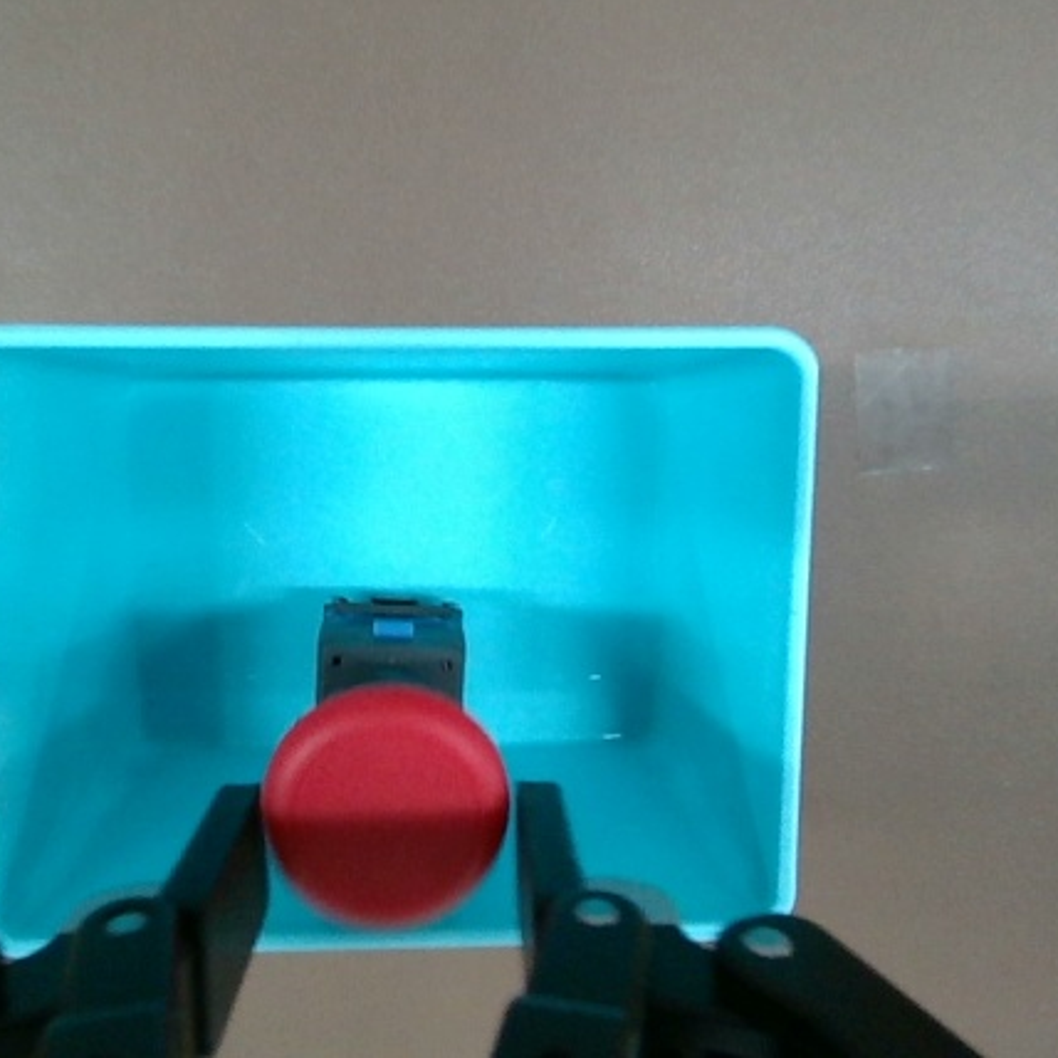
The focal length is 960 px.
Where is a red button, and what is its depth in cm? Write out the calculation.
Position in the image: (384, 792)
Opposite edges: (300, 891), (471, 719)
Size in the image = sqrt((471 - 300)^2 + (891 - 719)^2) = 243 px
Actual size: about 3.6 cm
Depth = focal length * actual size / size in the image = 960 * 3.6 / 243 = 14.2 cm
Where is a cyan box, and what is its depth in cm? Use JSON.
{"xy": [164, 495], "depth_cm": 22.5}
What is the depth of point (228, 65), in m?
0.213
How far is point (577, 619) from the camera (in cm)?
23.3
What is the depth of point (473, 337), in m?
0.158
